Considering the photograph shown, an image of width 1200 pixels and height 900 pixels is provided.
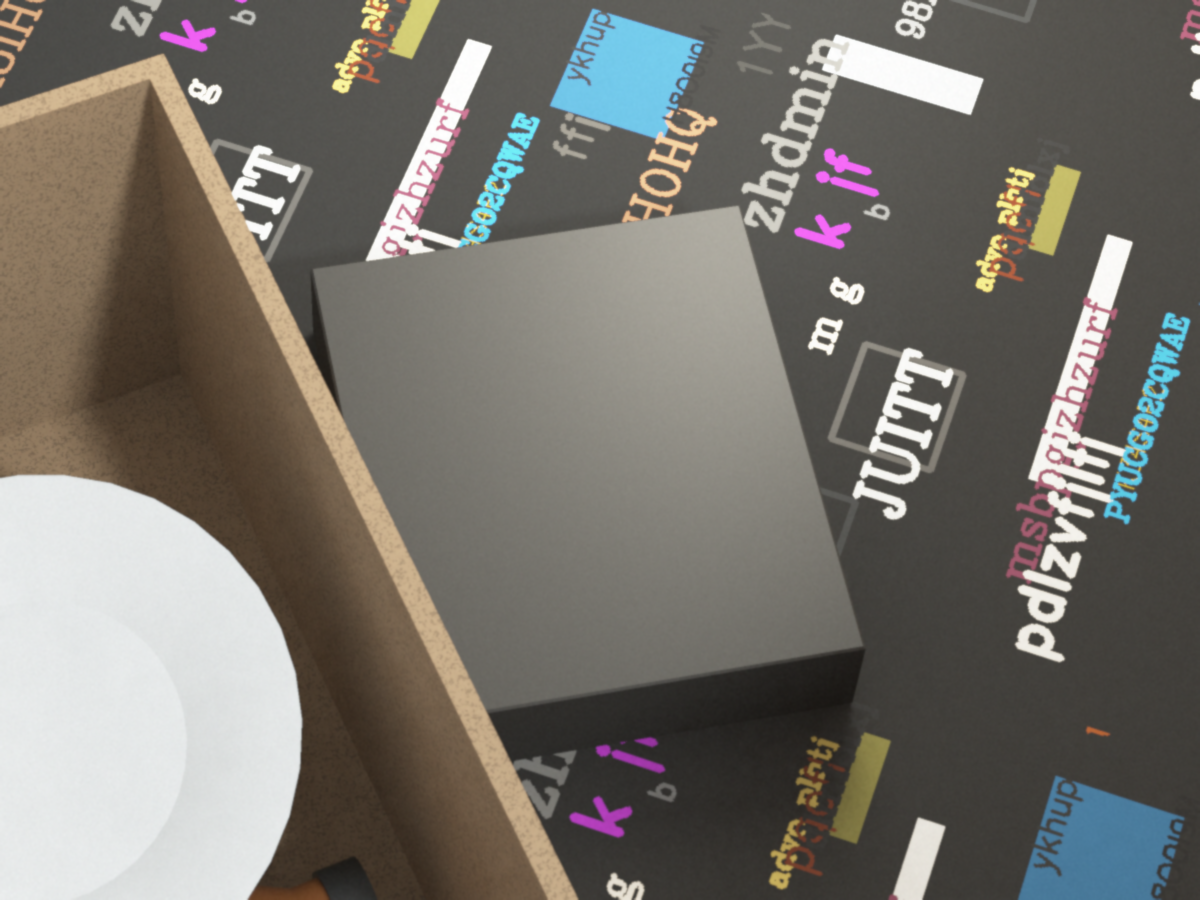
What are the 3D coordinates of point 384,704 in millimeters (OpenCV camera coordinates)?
(-65, 76, 1031)

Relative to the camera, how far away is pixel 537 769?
43.74 inches

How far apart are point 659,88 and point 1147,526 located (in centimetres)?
24.3

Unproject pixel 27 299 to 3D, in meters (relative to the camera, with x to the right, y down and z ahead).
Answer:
(-0.183, -0.048, 1.102)

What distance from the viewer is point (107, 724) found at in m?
1.01

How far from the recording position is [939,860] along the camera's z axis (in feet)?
3.61

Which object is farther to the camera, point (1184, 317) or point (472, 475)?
point (1184, 317)

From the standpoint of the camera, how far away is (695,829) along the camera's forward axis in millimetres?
1103

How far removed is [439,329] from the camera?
3.769 ft

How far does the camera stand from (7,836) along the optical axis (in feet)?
3.30

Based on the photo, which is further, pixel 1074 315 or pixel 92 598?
pixel 1074 315

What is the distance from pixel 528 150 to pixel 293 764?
1.046 ft

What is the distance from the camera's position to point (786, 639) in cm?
109.5

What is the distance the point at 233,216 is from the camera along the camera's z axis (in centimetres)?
101.1

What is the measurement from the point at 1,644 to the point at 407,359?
0.612 ft

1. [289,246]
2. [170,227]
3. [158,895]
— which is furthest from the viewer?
[289,246]

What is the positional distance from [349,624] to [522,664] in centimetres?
7.0
